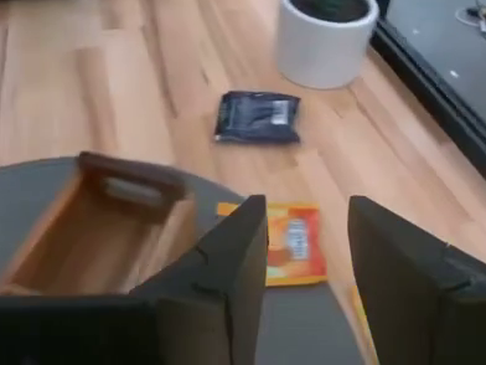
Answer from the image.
Seen from the wrist camera, the plant pot at 320,46 is offset from the fingertips by 3 centimeters right.
In this camera frame, the fingers aim at the orange tea packet at 295,260 once they move down.
Ignoring sideways offset, the orange tea packet at 295,260 is ahead of the fingertips along the tool axis by 13 centimeters.
The approach-axis offset between the TCP and the plant pot at 320,46 is 29 centimeters.
From the hand camera's perspective, the plant pot at 320,46 is offset from the gripper centerline by 1 centimeter up.
